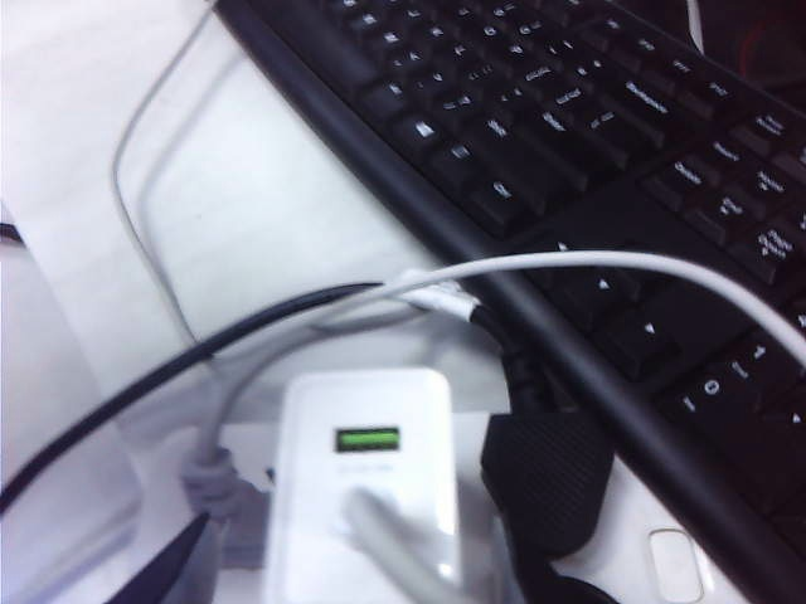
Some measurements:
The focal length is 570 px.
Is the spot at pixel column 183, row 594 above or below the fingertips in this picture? below
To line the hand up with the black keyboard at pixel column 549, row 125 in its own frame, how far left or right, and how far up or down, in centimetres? 6.0 cm right, 2.3 cm up
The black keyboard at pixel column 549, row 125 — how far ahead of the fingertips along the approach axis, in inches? 6.5 in
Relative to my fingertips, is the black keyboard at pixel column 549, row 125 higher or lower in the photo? higher
